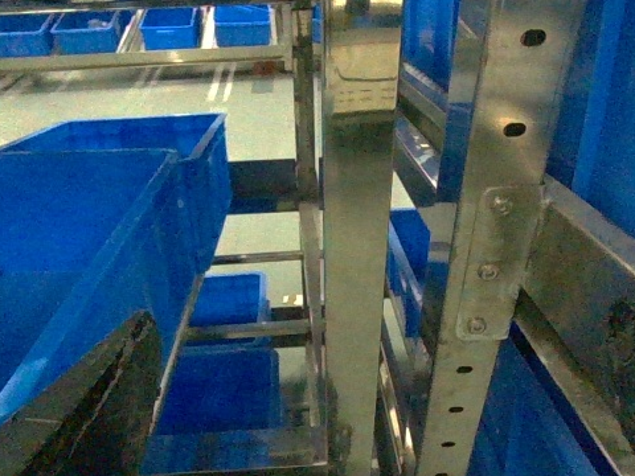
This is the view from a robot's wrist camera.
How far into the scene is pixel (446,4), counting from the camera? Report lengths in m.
0.663

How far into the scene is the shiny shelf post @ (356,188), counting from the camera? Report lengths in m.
0.281

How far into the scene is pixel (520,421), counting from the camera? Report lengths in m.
0.500

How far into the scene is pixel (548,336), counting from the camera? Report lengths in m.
0.337

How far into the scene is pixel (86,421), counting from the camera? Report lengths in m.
0.072

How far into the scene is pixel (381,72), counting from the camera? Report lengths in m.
0.247

